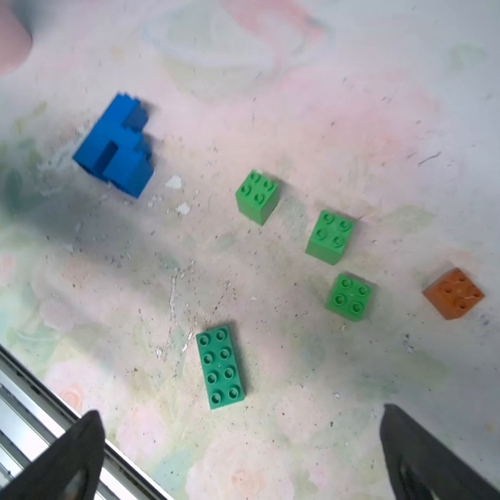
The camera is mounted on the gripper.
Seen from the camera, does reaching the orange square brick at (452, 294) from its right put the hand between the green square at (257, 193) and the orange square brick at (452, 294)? no
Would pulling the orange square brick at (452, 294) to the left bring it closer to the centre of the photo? yes
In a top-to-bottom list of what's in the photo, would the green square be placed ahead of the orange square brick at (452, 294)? yes
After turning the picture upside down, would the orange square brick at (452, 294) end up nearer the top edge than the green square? yes
